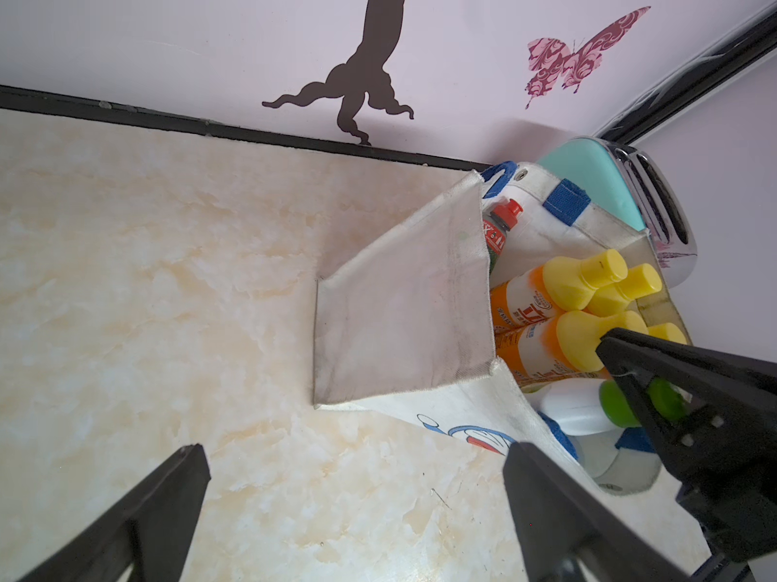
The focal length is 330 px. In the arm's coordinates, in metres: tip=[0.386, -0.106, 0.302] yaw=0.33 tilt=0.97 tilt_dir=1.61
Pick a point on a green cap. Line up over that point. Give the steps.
Green cap: at (666, 398)
Spot straight below the gripper: (244, 452)
Error right in the image ≈ 0.226 m
Error up in the image ≈ 0.030 m
Image right, in the arm's axes = (cos(yaw), sin(yaw)) = (cos(0.33), sin(0.33)) = (0.946, 0.324)
Image up, in the arm's axes = (-sin(yaw), cos(yaw)) = (-0.324, 0.946)
Move = error right × image right + error up × image up = 0.226 × (0.946, 0.324) + 0.030 × (-0.324, 0.946) = (0.204, 0.102) m
New position = tip + move = (0.386, -0.106) + (0.204, 0.102) = (0.590, -0.004) m
Distance to move = √(0.204² + 0.102²) = 0.228 m
Lined up already (within 0.02 m)? 0.228 ≥ 0.02, so no
